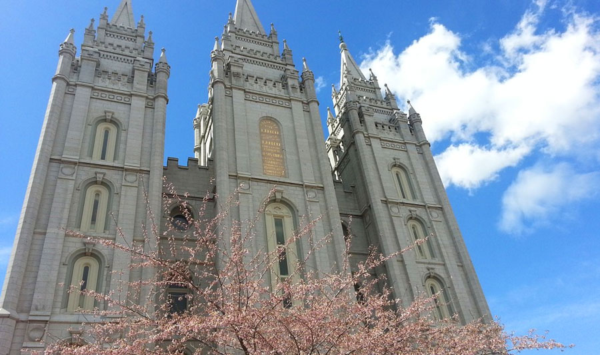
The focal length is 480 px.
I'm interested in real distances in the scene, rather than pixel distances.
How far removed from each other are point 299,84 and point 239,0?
1370 centimetres

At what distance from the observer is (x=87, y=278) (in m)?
20.6

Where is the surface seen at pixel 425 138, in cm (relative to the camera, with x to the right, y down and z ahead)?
(926, -289, 3569)

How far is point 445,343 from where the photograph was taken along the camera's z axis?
544 inches

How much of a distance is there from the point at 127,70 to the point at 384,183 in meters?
17.6

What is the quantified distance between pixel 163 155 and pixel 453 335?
1725cm

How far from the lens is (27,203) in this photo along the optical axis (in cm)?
2119

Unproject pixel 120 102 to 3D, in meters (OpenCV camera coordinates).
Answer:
(-10.23, -4.27, 27.45)

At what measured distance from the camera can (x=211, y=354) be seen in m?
19.0

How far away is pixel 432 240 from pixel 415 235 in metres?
1.03

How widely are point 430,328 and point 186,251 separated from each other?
42.5 feet

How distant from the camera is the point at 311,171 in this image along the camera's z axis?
28.7 meters

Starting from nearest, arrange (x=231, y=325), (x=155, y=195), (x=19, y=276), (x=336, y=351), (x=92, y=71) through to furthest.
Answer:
(x=231, y=325)
(x=336, y=351)
(x=19, y=276)
(x=155, y=195)
(x=92, y=71)

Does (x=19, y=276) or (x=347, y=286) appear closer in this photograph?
(x=347, y=286)

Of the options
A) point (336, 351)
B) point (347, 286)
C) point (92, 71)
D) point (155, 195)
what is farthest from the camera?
point (92, 71)

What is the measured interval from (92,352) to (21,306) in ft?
29.4

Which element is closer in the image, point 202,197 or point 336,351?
point 336,351

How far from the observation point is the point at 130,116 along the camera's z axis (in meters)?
26.9

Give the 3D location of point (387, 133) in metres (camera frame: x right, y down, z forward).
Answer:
(6.39, -3.26, 35.41)

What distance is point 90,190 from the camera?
23.3m

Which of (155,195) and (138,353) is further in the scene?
(155,195)

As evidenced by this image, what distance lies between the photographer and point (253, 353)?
11406mm

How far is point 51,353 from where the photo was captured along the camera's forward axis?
15.3 meters
